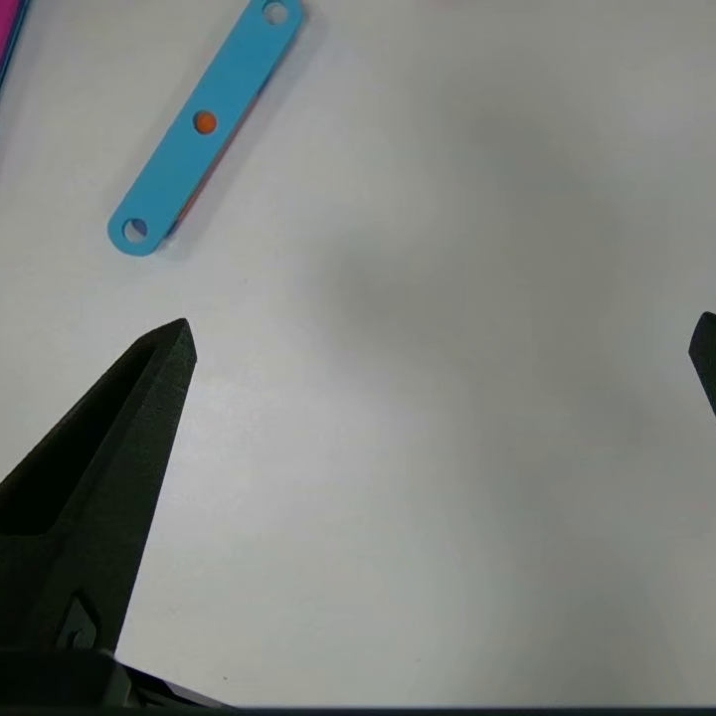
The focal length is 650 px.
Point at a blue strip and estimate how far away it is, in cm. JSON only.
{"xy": [258, 41], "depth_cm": 25.0}
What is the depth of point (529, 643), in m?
0.299
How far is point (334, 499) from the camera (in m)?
0.284
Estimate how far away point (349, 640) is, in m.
0.291
